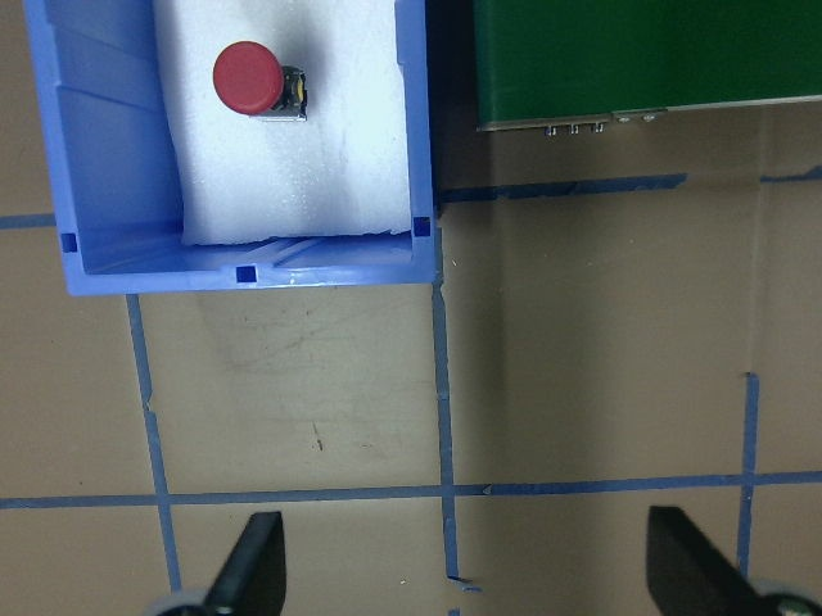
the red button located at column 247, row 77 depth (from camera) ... 32.4 cm
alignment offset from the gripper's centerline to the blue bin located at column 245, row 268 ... Left: 10.3 cm and up: 6.1 cm
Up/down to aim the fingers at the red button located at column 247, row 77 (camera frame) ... Up
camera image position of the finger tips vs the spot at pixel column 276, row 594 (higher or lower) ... Higher
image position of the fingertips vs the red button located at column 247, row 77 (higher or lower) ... Lower
